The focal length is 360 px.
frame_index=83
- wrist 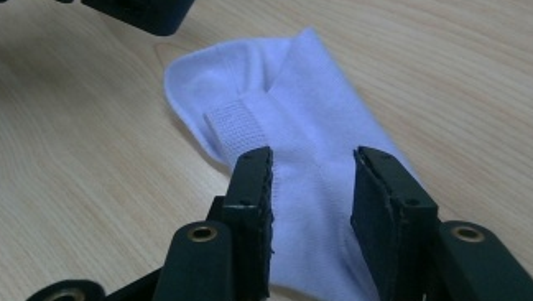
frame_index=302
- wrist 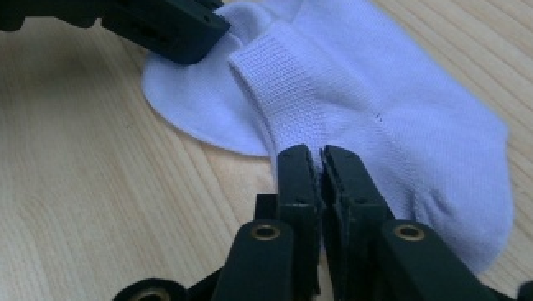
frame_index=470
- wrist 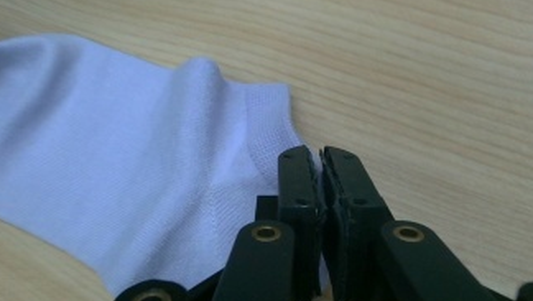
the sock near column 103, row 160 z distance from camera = 5.5 inches.
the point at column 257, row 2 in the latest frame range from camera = 6.8 inches.
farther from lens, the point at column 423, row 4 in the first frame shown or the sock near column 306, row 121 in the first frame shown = The point at column 423, row 4 in the first frame shown.
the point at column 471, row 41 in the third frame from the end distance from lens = 7.3 inches.
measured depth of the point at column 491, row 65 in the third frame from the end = 6.9 inches.
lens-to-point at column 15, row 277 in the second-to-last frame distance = 4.7 inches.
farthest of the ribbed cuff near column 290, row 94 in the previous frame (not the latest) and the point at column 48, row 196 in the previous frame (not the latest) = The point at column 48, row 196 in the previous frame (not the latest).
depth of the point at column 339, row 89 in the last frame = 5.6 inches.
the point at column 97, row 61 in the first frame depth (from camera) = 7.8 inches.
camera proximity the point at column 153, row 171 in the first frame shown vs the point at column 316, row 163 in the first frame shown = The point at column 316, row 163 in the first frame shown.
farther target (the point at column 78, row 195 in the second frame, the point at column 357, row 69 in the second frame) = The point at column 78, row 195 in the second frame.
